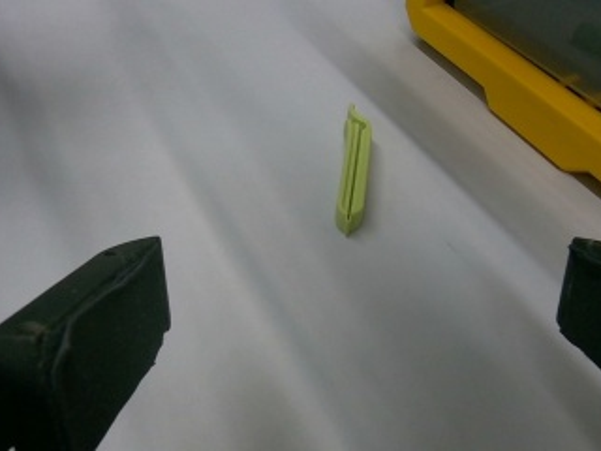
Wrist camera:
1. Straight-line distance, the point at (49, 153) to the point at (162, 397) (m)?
Approx. 0.124 metres.
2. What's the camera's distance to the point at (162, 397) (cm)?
Approx. 12.8 centimetres.
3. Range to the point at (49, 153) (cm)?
Approx. 18.7 centimetres.
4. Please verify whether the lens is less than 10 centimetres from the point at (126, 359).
Yes.
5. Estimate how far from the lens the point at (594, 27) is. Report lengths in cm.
Approx. 15.8 centimetres.
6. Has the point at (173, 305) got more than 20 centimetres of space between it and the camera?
No.
